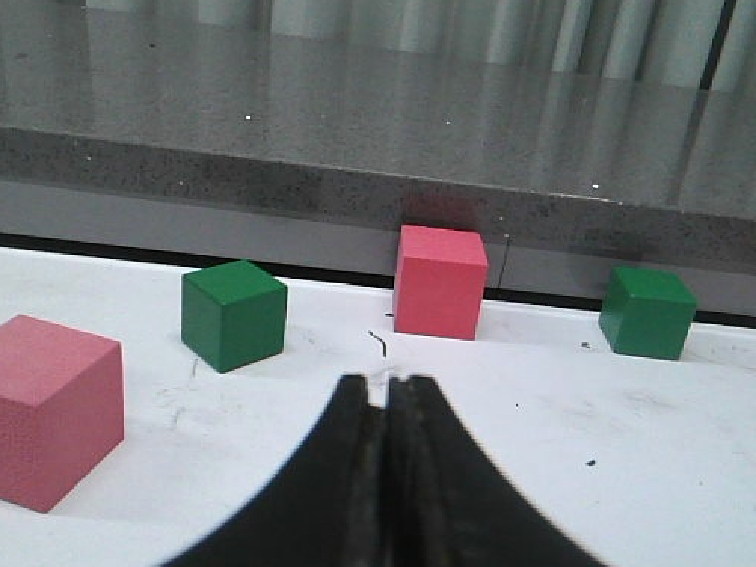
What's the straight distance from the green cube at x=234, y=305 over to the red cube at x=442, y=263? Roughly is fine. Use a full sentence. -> From the green cube at x=234, y=305 to the red cube at x=442, y=263 it is 6 inches.
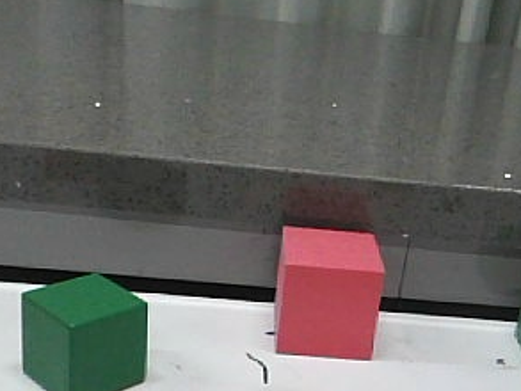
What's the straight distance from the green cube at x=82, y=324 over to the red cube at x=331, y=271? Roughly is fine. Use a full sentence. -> From the green cube at x=82, y=324 to the red cube at x=331, y=271 it is 6 inches.
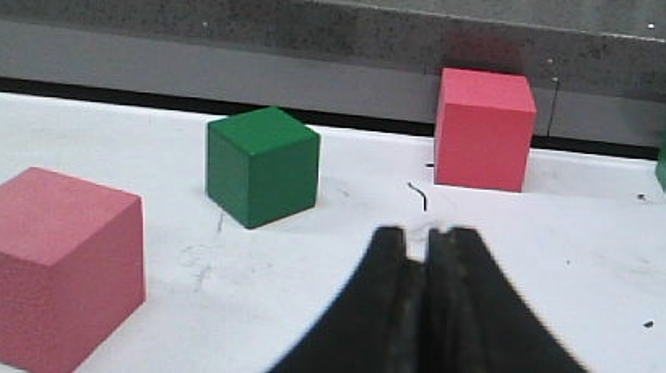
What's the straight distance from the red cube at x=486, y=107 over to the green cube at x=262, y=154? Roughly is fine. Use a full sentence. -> From the red cube at x=486, y=107 to the green cube at x=262, y=154 it is 6 inches.
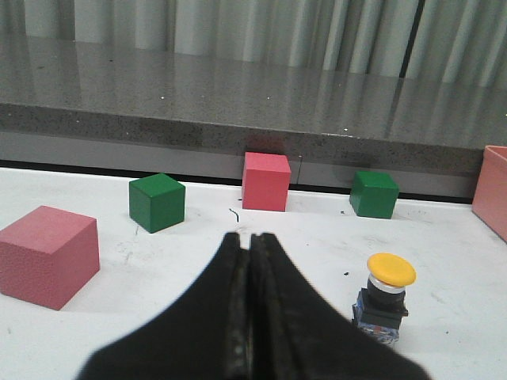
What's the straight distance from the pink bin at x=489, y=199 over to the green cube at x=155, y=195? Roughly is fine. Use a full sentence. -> From the pink bin at x=489, y=199 to the green cube at x=155, y=195 it is 18 inches.
